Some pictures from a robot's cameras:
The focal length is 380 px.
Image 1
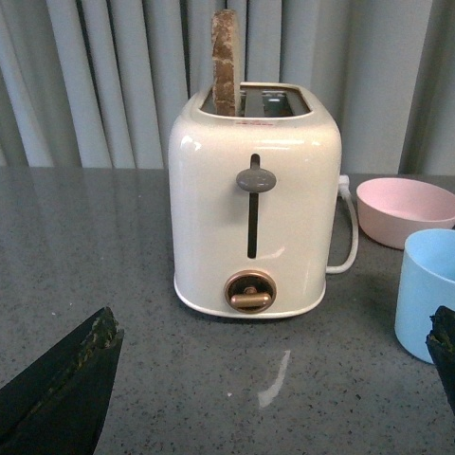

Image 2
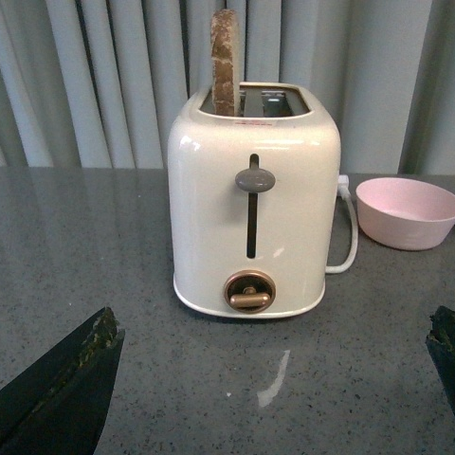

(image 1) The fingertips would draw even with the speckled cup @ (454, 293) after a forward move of 109 millimeters.
